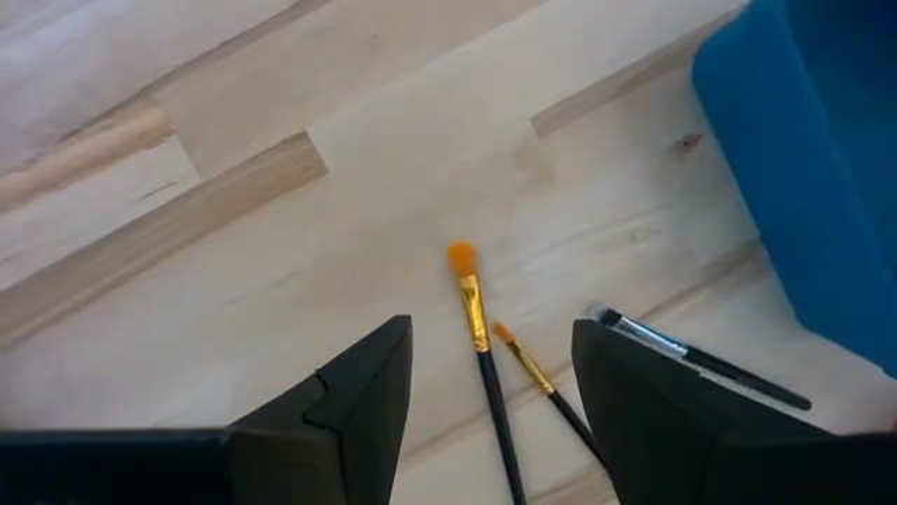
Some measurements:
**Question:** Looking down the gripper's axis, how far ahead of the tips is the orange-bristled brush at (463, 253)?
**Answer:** About 11.2 centimeters, forward only.

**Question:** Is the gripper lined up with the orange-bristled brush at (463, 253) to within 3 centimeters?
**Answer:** yes

